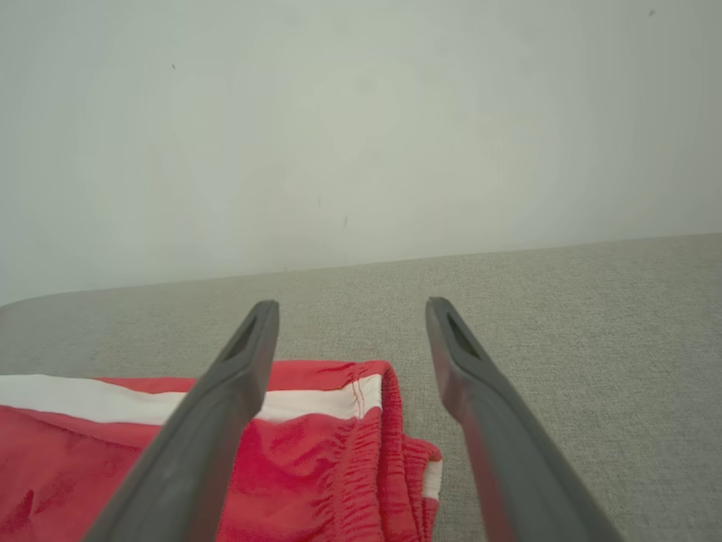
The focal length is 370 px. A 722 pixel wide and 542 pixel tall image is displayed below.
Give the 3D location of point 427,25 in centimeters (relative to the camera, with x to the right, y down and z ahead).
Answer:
(7.6, -28.1, 43.9)

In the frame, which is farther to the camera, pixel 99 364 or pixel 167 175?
pixel 167 175

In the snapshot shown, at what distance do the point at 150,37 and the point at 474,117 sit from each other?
17.00 inches

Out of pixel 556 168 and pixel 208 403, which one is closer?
pixel 208 403

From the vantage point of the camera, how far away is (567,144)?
1.525ft

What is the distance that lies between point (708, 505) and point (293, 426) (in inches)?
7.36

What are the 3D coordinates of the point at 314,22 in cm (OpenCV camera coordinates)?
(-5.5, -29.4, 45.8)

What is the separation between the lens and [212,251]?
0.625 meters

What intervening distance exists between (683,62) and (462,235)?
0.308 m

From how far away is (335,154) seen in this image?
52.1 cm

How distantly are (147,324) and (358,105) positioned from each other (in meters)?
0.360

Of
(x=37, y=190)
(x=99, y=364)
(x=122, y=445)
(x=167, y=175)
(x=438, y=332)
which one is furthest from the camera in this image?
(x=37, y=190)

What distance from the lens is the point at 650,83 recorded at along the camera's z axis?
16.61 inches

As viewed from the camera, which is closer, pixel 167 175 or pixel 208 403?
pixel 208 403

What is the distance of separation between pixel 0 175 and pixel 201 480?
846 mm

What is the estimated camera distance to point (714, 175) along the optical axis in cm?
44.6

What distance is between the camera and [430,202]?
0.527 meters

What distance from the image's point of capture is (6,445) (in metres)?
0.210

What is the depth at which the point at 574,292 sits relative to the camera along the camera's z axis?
29.3 centimetres

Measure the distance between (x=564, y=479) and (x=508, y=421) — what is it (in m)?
0.014

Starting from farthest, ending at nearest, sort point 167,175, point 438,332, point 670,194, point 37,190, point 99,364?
point 37,190, point 167,175, point 670,194, point 99,364, point 438,332

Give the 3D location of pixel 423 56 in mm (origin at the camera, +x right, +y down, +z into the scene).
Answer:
(74, -253, 454)

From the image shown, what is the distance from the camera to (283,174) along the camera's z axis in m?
0.546
